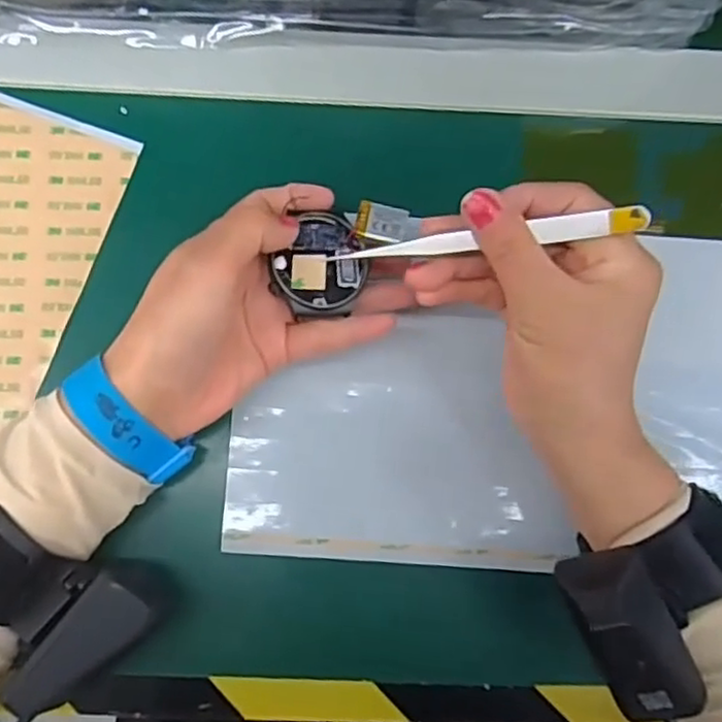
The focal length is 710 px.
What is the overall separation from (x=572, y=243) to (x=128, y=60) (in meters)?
0.249

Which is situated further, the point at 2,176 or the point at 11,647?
the point at 2,176

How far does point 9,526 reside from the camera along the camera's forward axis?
0.264 metres

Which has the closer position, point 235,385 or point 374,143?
point 235,385

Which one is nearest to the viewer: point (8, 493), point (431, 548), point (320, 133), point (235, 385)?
point (8, 493)

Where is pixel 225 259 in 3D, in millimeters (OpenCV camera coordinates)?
(-53, -39, 271)

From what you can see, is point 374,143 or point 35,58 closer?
point 35,58

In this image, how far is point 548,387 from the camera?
0.281 m

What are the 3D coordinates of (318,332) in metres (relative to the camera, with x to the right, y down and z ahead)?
(-0.020, -0.013, 0.315)

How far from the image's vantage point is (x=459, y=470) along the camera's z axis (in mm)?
348

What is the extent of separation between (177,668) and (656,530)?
8.45 inches

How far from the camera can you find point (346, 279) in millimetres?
321

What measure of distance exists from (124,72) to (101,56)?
0.014 metres

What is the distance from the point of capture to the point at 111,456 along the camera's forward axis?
27.7 centimetres

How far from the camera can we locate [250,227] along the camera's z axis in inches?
11.02

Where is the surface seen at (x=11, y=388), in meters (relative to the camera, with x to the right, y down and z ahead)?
(-0.168, 0.013, 0.329)

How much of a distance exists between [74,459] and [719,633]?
0.862 feet

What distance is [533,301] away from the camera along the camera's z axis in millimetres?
277

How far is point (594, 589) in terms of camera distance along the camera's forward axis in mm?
262

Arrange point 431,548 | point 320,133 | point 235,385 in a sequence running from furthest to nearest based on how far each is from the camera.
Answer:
point 320,133
point 431,548
point 235,385

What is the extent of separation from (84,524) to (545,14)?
12.92 inches

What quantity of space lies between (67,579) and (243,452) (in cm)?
9.6

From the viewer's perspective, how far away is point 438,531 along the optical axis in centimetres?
34.7
